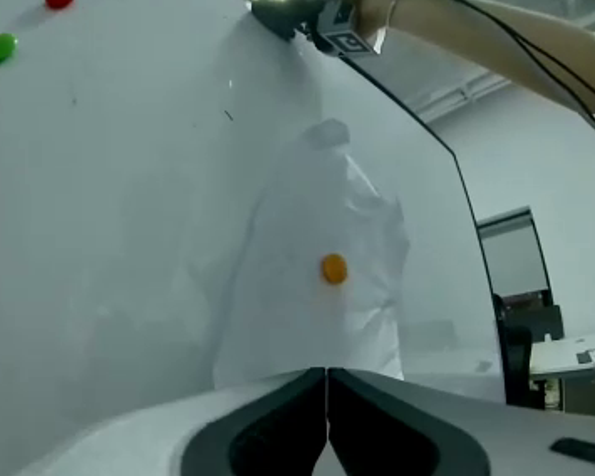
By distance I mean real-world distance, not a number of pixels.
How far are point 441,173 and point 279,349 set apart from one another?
24.01 inches

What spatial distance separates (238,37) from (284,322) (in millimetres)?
323

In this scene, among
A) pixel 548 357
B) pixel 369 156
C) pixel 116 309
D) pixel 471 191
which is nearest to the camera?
pixel 116 309

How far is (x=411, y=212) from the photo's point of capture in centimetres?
38.5

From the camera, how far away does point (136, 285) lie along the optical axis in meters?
0.14

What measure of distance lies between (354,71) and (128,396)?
1.828ft

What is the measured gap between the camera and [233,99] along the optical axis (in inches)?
9.03

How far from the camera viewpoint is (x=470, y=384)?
0.37 metres

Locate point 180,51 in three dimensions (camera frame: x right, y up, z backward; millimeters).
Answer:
(-117, 181, -207)

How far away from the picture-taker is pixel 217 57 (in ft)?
0.76

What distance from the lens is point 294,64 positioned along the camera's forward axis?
313 mm

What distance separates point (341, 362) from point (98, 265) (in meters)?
0.20

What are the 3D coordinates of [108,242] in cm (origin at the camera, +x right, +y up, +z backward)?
(-11.5, -0.2, -13.7)

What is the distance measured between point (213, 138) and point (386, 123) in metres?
0.36

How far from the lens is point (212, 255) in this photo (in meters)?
0.17

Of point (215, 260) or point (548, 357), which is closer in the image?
point (215, 260)

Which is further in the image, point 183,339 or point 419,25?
point 419,25

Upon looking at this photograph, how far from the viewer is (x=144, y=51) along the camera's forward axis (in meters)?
0.18

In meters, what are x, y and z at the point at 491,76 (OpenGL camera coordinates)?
(1.529, 1.340, -1.503)

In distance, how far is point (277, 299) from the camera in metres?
0.19

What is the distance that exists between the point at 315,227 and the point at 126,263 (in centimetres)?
15.7

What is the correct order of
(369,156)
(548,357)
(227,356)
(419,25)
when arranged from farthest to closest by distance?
1. (548,357)
2. (369,156)
3. (419,25)
4. (227,356)
